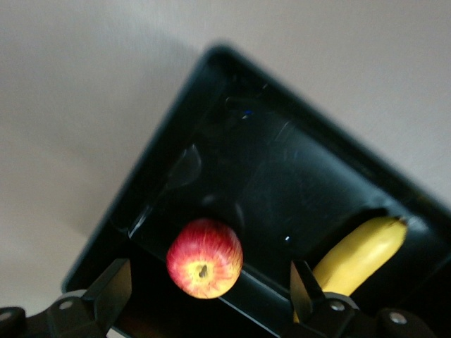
What are the camera-frame x, y, z coordinates of the apple, in centimeters? The axes are x right, y down, z forward.
(-2.1, 7.7, 24.4)
Where in 3D space is the banana, relative to the camera? Use the camera axes x right, y down, z forward and give the answer in centimeters.
(12.3, 8.0, 26.2)
